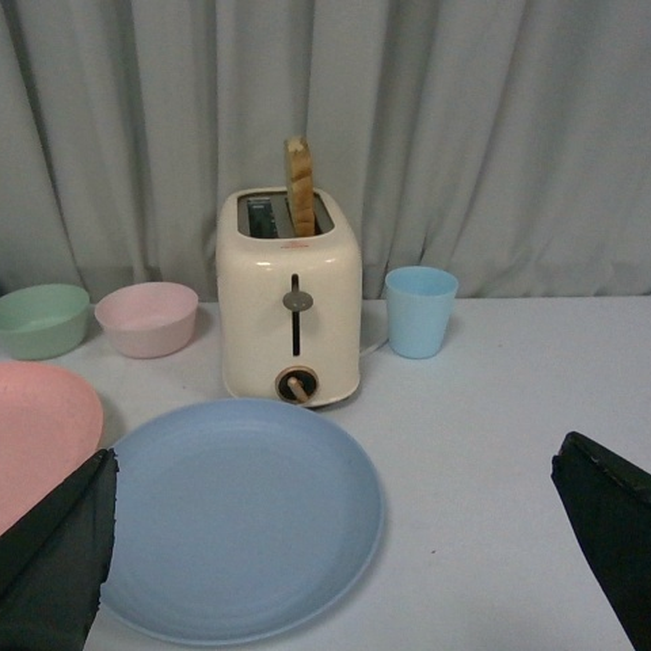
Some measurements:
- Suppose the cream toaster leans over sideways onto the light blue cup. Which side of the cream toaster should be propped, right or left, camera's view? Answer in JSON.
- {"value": "right"}
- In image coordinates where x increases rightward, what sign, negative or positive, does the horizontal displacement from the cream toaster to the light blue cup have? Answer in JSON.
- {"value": "positive"}
